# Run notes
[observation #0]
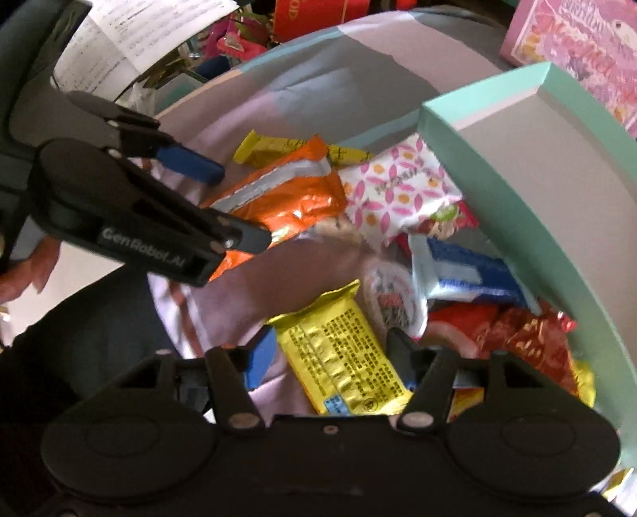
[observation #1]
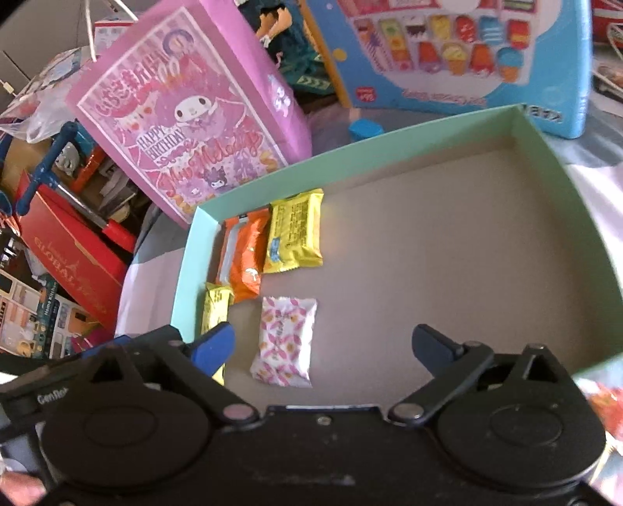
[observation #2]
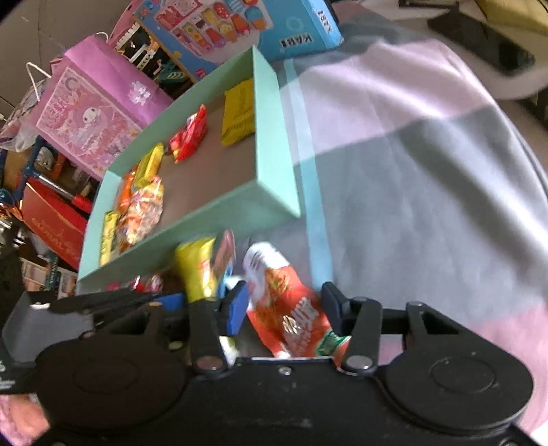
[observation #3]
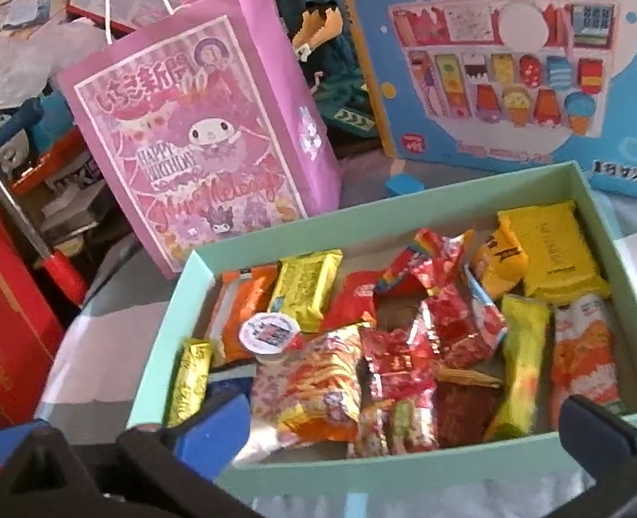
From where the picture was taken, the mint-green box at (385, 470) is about 10.2 inches away.
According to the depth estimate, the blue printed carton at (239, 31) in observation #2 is 12.0 inches from the camera.
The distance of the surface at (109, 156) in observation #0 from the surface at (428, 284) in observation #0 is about 6.6 inches.
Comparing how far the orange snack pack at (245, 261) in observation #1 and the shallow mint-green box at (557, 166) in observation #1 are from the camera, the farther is the orange snack pack.
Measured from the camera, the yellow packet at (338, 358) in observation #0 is 6.2 inches away.
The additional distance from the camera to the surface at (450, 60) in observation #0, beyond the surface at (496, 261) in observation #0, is 4.4 inches.
